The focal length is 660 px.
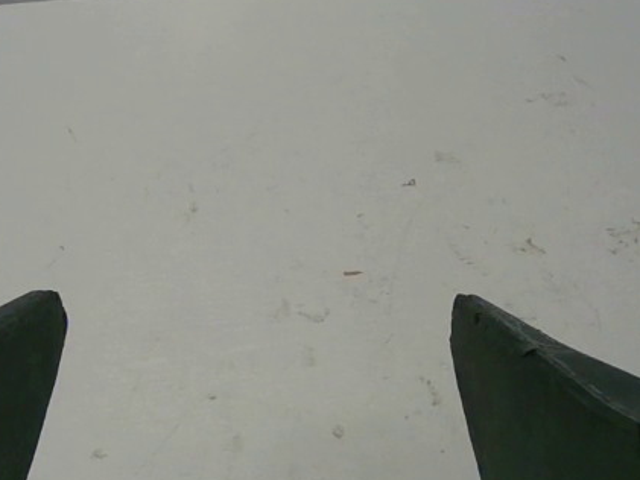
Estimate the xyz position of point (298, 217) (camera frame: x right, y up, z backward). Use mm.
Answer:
(-16, 16, -474)

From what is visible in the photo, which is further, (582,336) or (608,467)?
(582,336)

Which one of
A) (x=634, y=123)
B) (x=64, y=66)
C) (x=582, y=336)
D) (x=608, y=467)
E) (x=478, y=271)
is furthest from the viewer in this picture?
(x=64, y=66)

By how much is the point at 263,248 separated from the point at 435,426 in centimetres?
16.3

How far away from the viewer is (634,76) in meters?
0.574

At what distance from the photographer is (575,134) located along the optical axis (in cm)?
53.1

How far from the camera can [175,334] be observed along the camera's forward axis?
41.5 centimetres

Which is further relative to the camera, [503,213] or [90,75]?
[90,75]

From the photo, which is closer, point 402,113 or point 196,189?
point 196,189

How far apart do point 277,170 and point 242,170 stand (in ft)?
0.088

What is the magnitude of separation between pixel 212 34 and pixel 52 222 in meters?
0.243

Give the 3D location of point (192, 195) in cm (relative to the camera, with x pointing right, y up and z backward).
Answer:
(-9.5, 3.3, -48.4)

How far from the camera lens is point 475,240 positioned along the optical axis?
0.465 meters

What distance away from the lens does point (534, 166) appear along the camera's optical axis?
1.668 ft

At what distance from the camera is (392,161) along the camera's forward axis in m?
0.509

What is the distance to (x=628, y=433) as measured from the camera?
77mm

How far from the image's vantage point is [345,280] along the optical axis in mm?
443

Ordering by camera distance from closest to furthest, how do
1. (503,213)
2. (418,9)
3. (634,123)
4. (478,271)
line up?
(478,271)
(503,213)
(634,123)
(418,9)

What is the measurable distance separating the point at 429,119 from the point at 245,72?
16.4cm

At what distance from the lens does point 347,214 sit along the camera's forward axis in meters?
0.477

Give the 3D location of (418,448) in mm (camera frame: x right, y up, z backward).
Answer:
(55, -118, -376)

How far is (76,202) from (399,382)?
0.266 m

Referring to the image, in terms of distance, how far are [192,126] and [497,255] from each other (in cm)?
25.7
